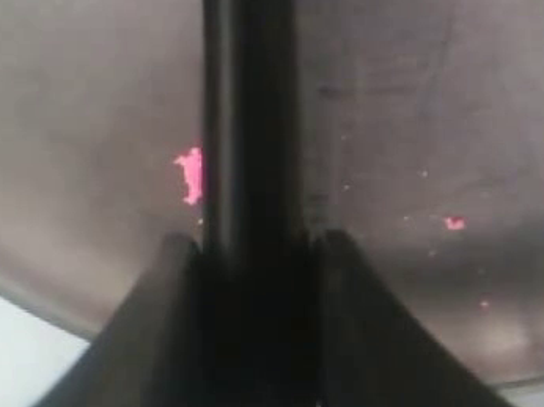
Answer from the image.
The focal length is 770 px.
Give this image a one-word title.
Specks
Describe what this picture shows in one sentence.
A blurry dark bar, flaring out at the bottom, runs down the middle of the view in front of a dull greyish surface with a curved edge and a few bright pink specks.
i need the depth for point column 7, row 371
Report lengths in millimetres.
The depth is 180 mm.
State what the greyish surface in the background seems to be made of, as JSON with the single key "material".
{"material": "metal"}
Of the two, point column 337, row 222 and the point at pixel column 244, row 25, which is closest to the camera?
The point at pixel column 244, row 25, by the look of it.
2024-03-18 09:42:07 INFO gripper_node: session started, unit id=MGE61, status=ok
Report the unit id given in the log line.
MGE61
